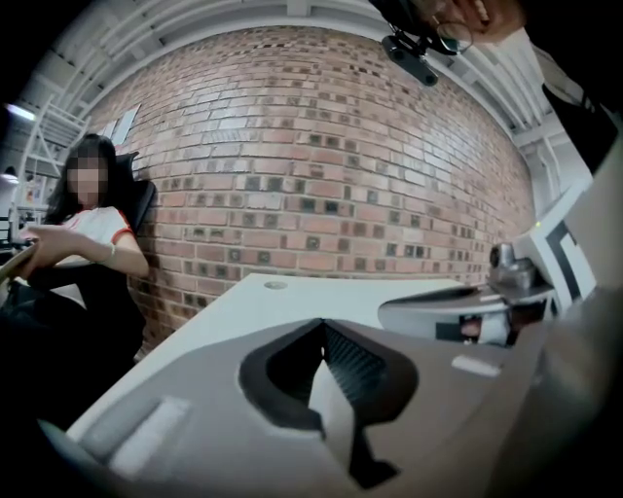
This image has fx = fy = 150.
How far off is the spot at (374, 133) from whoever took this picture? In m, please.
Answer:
About 0.448 meters
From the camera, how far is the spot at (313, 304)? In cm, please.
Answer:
About 25.6 centimeters
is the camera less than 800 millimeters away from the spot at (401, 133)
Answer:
Yes
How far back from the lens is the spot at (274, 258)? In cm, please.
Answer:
About 44.0 centimeters
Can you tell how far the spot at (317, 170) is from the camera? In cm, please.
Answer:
About 43.8 centimeters
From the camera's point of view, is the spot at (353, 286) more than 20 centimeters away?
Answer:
Yes
